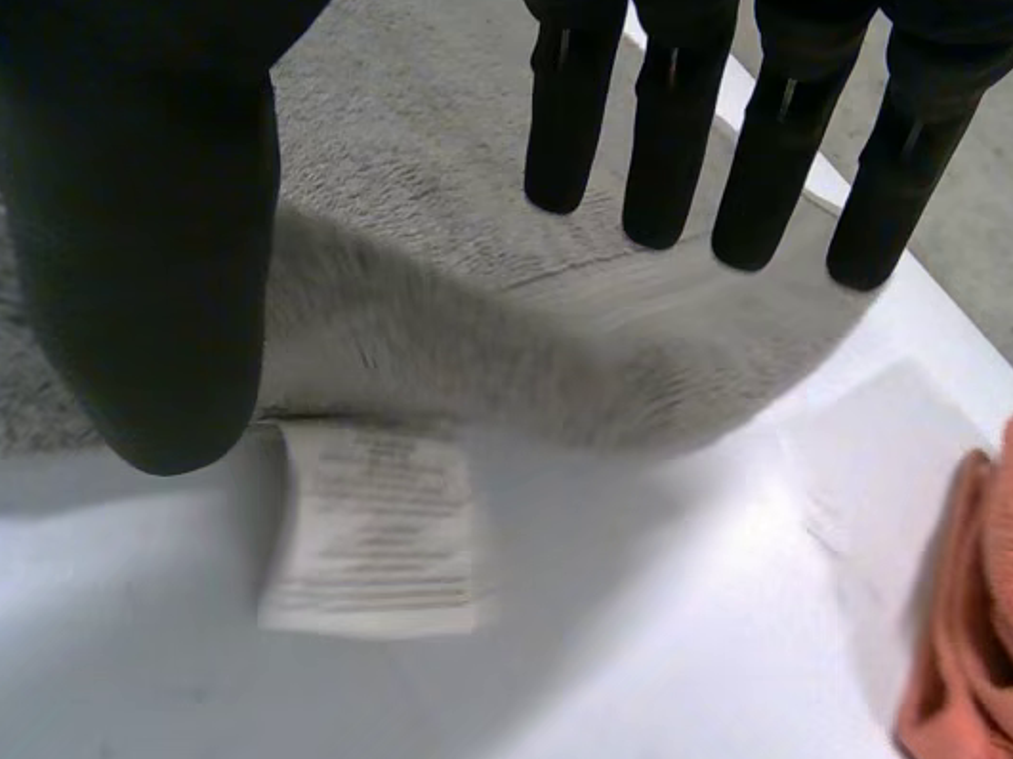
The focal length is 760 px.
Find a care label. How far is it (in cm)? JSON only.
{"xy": [369, 529], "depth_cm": 15.6}
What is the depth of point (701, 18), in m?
0.132
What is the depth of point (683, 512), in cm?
21.8
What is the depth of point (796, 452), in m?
0.276
